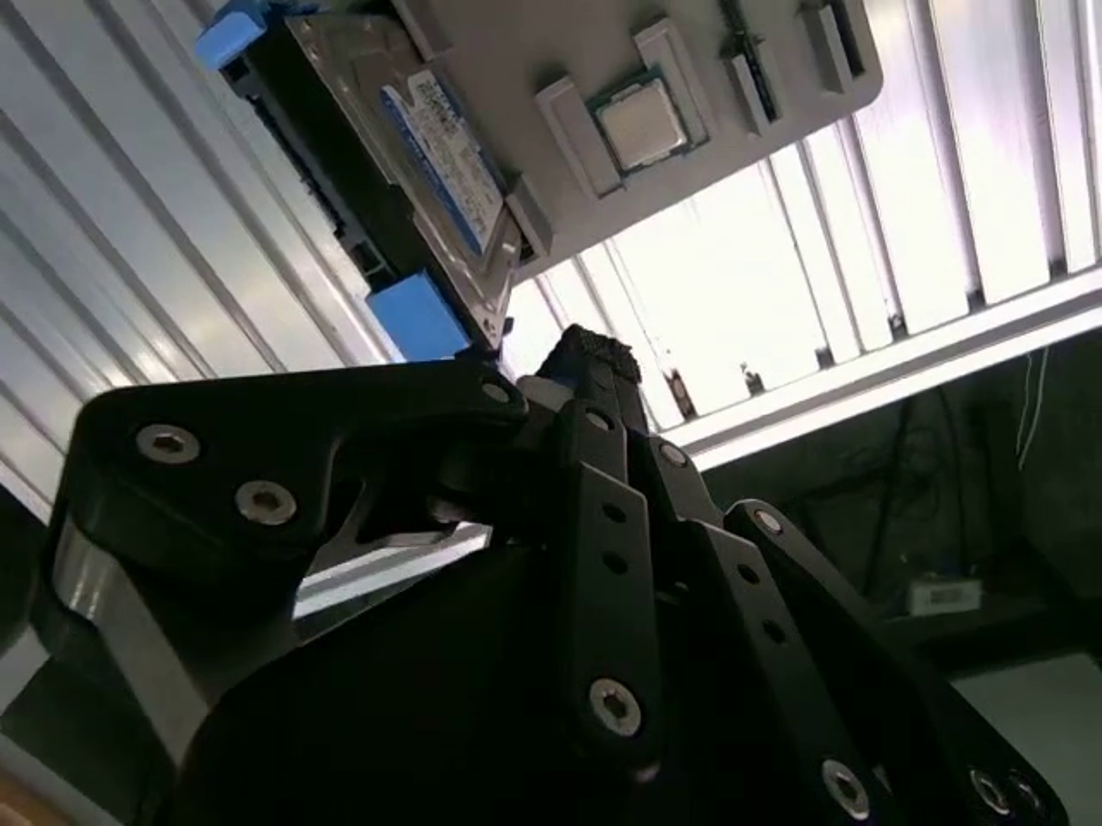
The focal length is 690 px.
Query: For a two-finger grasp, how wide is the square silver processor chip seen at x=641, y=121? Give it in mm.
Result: That'd be about 31 mm.
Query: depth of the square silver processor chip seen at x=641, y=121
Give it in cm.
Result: Roughly 30.0 cm.
